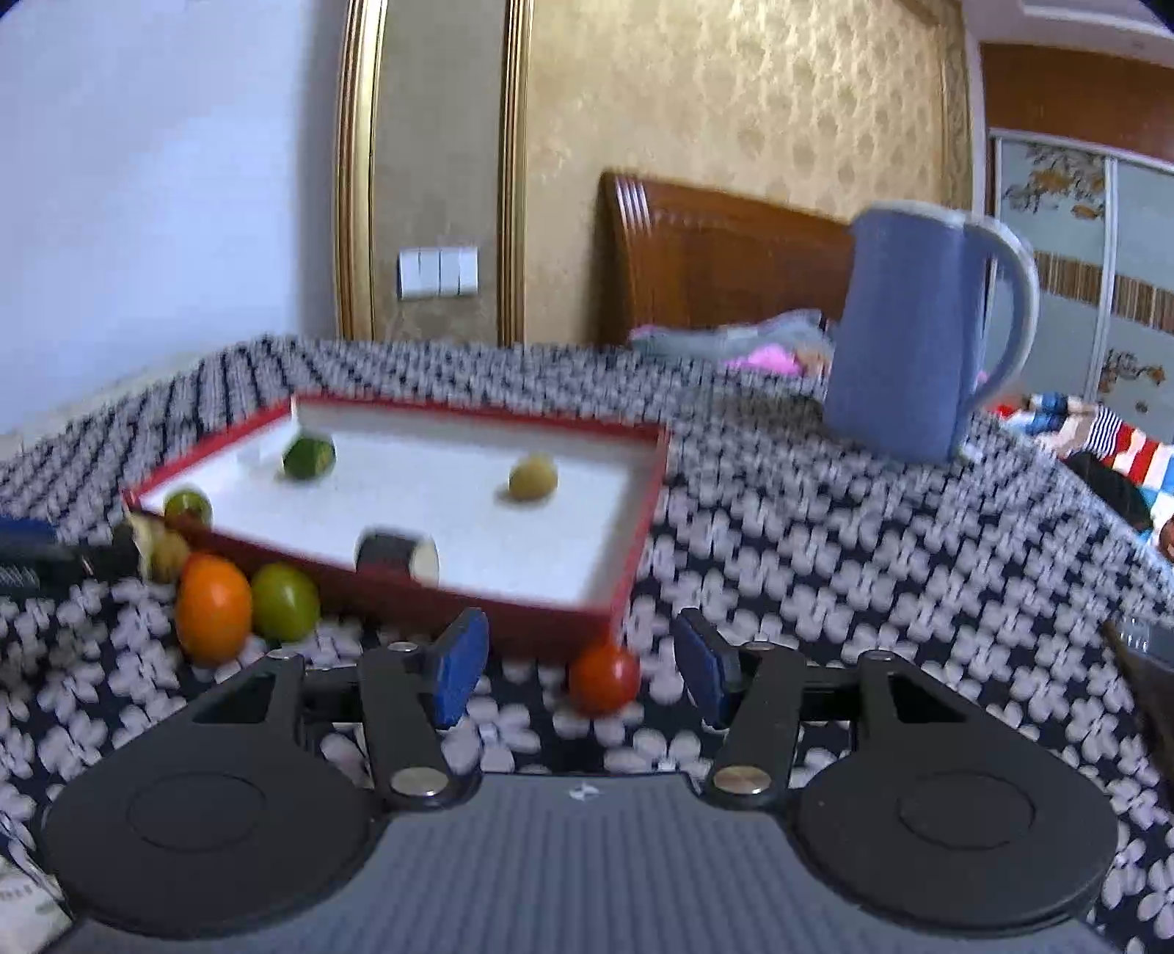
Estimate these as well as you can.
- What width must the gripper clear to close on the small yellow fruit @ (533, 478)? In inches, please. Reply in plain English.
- A grasp on the small yellow fruit @ (533, 478) requires a jaw opening of about 1.2 inches.
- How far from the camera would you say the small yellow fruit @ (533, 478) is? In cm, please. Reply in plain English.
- Along the camera's viewing axis, the small yellow fruit @ (533, 478) is 32.1 centimetres out.
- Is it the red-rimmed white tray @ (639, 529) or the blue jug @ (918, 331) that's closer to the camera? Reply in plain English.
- Checking the red-rimmed white tray @ (639, 529) against the blue jug @ (918, 331), the one with less depth is the red-rimmed white tray.
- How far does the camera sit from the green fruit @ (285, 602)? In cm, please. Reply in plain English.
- In camera coordinates, the green fruit @ (285, 602) has a depth of 20.4 centimetres.
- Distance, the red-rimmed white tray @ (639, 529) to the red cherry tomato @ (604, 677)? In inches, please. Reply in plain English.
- As the crow flies, the red-rimmed white tray @ (639, 529) to the red cherry tomato @ (604, 677) is 3.3 inches.
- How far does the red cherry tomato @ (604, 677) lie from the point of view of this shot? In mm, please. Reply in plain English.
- The distance between the lens and the red cherry tomato @ (604, 677) is 186 millimetres.
